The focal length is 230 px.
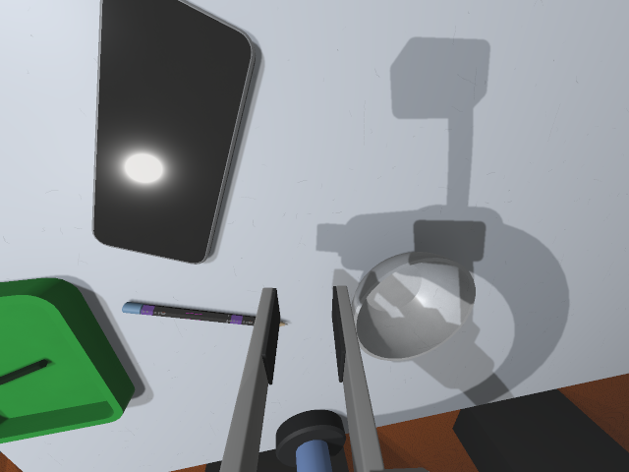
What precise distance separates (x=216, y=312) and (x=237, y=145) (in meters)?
0.14

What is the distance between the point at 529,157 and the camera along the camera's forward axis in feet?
0.63

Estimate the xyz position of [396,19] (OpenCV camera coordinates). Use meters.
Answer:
(0.050, -0.132, 0.137)

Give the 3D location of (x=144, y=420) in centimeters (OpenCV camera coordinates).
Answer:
(-18.1, 19.7, 24.1)

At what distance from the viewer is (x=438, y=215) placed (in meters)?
0.20

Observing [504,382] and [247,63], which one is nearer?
[247,63]

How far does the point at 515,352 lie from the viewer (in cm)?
30.8

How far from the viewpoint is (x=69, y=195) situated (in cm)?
14.6

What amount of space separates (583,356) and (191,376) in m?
0.55

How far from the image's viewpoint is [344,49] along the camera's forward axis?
13.9cm

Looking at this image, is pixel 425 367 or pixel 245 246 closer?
pixel 245 246

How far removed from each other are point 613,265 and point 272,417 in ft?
1.47

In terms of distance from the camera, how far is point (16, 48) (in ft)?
0.38

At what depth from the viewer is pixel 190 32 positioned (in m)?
0.12

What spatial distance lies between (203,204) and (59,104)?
9.0 centimetres

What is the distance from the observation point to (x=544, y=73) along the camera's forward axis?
16.5 cm

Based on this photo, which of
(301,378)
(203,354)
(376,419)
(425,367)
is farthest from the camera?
(376,419)

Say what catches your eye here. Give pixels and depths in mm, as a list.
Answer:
- tray (63, 376): 197 mm
- pencil (189, 314): 188 mm
- phone (165, 125): 132 mm
- bowl (411, 305): 229 mm
